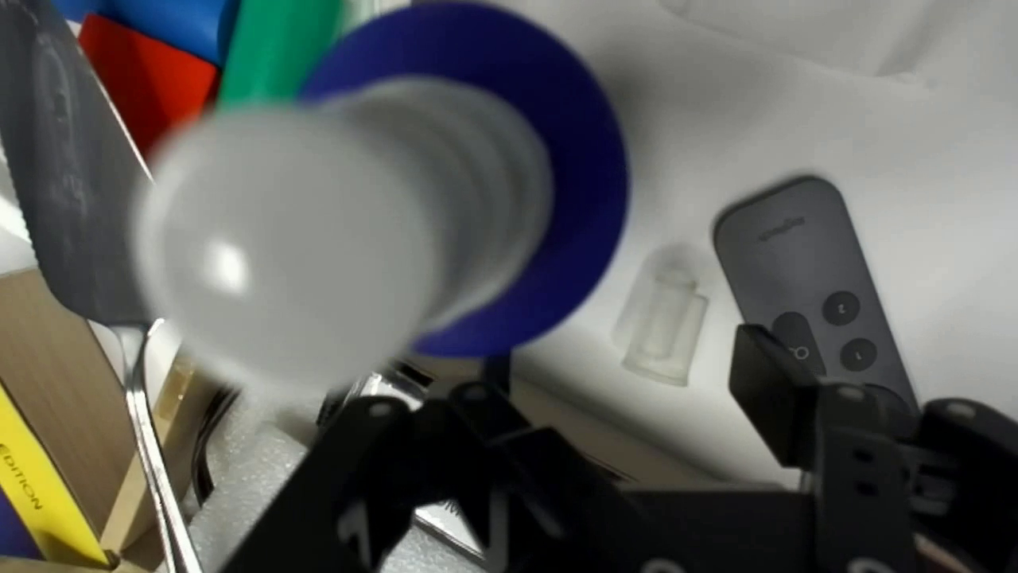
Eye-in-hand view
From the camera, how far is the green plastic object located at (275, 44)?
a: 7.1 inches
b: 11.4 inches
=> a
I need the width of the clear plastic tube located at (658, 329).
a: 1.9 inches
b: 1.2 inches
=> b
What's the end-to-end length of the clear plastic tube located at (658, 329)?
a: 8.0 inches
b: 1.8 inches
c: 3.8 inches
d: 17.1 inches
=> b
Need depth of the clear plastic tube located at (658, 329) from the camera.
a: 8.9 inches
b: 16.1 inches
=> a
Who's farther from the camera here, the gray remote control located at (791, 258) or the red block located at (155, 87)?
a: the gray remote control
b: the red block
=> a
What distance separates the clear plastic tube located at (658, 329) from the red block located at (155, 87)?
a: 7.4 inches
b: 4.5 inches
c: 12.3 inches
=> a
